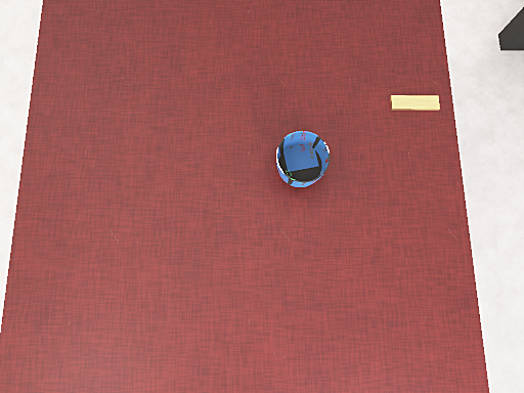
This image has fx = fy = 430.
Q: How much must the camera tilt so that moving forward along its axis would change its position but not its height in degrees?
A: 76
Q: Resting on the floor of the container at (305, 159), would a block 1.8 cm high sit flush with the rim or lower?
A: yes
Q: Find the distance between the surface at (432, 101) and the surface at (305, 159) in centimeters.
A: 21.9
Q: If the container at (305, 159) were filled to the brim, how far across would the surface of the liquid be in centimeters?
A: 7.1
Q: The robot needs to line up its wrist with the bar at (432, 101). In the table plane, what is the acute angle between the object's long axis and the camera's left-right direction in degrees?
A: 0
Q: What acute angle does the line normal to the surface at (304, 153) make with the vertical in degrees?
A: 0
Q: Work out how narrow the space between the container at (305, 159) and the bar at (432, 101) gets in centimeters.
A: 13.5
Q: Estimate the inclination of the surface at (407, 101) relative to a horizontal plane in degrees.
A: 0
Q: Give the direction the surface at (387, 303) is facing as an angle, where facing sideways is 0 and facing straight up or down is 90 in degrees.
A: 90
